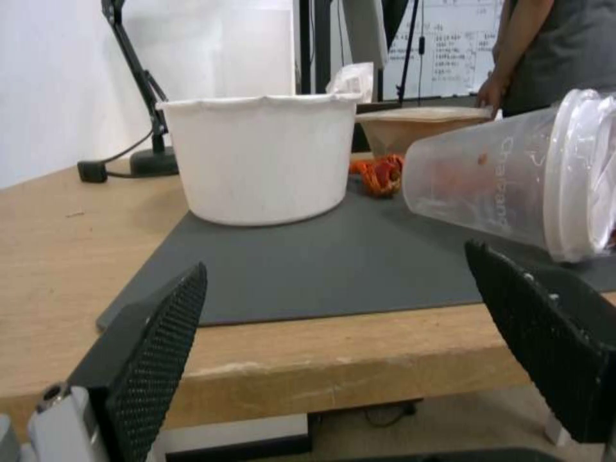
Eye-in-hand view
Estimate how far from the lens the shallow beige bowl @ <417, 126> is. 44.2 centimetres.
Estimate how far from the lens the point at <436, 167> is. 26.9 centimetres.
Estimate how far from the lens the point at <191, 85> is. 70.7 centimetres.
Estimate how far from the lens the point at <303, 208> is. 30.9 centimetres.
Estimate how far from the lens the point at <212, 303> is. 19.7 centimetres.
